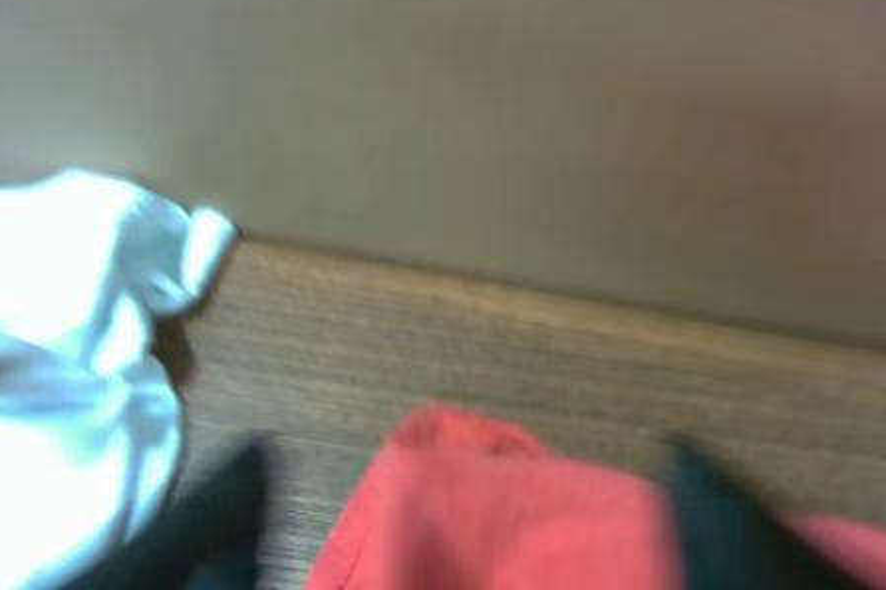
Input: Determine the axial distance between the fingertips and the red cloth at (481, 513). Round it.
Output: 4 cm
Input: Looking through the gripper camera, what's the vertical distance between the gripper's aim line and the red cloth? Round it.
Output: 5 cm down
